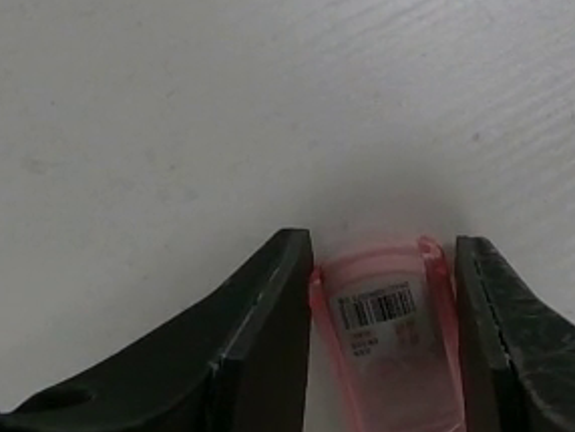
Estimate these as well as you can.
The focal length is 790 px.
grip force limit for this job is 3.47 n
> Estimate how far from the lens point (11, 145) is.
16 centimetres
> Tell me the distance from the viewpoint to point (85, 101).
16 centimetres
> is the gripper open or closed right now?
it's partly open, with its fingers on either side of a pinkish item.
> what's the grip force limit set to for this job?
it's set to 3.47 n.
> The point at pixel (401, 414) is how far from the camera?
15 centimetres
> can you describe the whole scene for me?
two dark gripper fingers come in from the bottom of the view, with a pinkish-red, see-through item between them. the item has a pale label with a barcode and some small print. behind it is a plain, light grey surface with a few faint specks and marks.
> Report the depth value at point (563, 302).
15 centimetres
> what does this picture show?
a close-up of a dark two-finger gripper around a pinkish, see-through item with a barcode label, over a light grey surface.
